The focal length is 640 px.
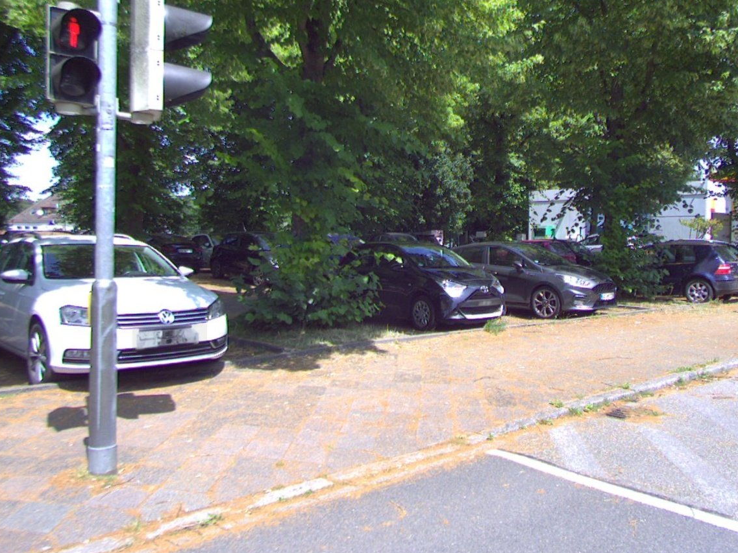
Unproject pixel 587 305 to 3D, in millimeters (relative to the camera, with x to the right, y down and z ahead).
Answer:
(4022, 509, 11793)

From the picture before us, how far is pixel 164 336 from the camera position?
236 inches

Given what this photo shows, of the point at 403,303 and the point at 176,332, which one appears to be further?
the point at 403,303

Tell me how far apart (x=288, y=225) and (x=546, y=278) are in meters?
5.42

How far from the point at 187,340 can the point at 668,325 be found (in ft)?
27.2

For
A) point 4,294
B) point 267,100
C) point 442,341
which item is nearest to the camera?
point 4,294

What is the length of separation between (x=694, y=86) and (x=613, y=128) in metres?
2.68

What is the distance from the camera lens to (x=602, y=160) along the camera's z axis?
14488 millimetres

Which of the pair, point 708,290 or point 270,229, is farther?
point 708,290

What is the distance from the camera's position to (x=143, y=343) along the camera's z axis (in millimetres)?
5894

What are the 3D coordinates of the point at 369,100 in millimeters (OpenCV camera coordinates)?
(8, -2314, 8677)

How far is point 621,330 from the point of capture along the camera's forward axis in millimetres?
10086

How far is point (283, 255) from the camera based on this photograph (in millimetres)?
8272

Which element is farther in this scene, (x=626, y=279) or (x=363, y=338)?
(x=626, y=279)

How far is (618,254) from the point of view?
46.6 feet

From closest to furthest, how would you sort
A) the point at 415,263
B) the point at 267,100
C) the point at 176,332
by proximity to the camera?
1. the point at 176,332
2. the point at 267,100
3. the point at 415,263

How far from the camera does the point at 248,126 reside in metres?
7.52

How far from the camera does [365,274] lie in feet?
28.3

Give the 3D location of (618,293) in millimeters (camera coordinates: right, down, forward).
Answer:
(4744, 306, 12115)

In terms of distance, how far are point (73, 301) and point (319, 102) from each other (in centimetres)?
432

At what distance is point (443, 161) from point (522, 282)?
34321mm

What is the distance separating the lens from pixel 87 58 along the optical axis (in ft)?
12.7

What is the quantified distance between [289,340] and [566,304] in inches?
238
